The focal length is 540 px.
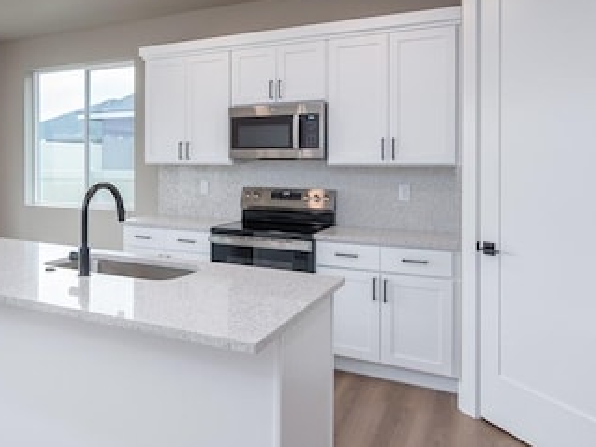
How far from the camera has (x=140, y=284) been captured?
2.01 meters

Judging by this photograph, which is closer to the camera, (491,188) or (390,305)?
(491,188)

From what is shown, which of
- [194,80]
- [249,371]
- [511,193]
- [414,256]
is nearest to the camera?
[249,371]

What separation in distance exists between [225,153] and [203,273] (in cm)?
204

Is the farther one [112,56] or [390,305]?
[112,56]

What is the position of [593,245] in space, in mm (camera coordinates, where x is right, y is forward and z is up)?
(1211, 2649, -73)

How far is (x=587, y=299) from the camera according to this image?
269 cm

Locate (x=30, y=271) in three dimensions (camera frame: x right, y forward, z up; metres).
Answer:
(-1.12, 2.14, -0.21)

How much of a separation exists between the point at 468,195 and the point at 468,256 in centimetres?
33

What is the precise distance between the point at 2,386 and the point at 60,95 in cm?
379

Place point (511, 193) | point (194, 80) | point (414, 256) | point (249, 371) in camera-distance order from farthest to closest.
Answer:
point (194, 80), point (414, 256), point (511, 193), point (249, 371)

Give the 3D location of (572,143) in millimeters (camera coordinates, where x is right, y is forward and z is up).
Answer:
(1168, 2665, 369)

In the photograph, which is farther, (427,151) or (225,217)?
(225,217)

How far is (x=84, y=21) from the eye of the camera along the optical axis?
461cm

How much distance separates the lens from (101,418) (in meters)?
2.04

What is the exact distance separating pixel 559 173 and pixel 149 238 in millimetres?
2766

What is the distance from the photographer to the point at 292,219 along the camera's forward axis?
4140 mm

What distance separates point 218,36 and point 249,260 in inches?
77.3

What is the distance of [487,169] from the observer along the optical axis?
10.00ft

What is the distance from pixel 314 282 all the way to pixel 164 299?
640mm

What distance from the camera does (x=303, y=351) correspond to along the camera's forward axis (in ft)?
6.55

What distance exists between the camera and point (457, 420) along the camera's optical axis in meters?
3.24

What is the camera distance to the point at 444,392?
11.8 feet
